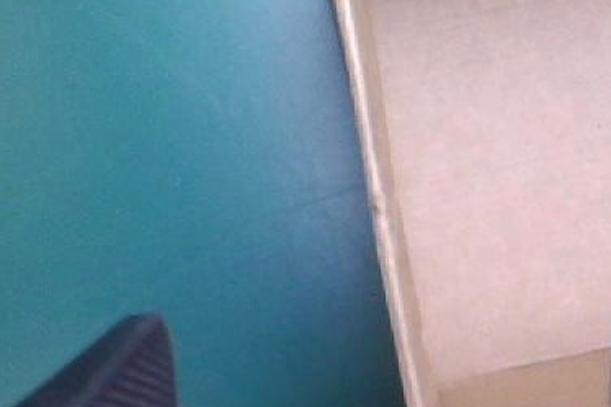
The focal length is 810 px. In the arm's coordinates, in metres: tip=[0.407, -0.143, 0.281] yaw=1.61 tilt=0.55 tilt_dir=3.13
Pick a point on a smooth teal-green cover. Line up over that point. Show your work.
Smooth teal-green cover: pixel (113, 128)
Spot straight below the gripper: (377, 326)
Error right in the picture ≈ -0.107 m
Error up in the picture ≈ 0.084 m
Picture right, in the arm's axes = (cos(yaw), sin(yaw)) = (cos(1.61), sin(1.61)) = (-0.039, 0.999)
Picture up, in the arm's axes = (-sin(yaw), cos(yaw)) = (-0.999, -0.039)
Move = error right × picture right + error up × picture up = -0.107 × (-0.039, 0.999) + 0.084 × (-0.999, -0.039) = (-0.080, -0.110) m
New position = tip + move = (0.407, -0.143) + (-0.080, -0.110) = (0.327, -0.253) m
Distance to move = √((-0.080)² + (-0.110)²) = 0.136 m
Lined up before the move (within 0.02 m)? 0.136 ≥ 0.02, so no
